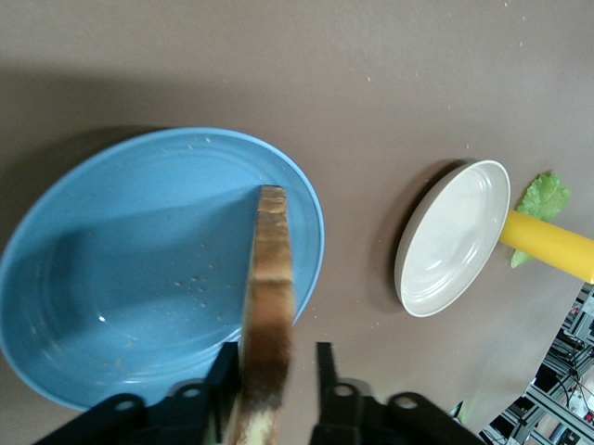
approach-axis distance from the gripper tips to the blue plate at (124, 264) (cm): 5.4
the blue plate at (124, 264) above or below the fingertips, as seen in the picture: above
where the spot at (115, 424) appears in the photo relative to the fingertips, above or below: below
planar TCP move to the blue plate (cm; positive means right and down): [-9.5, -3.5]
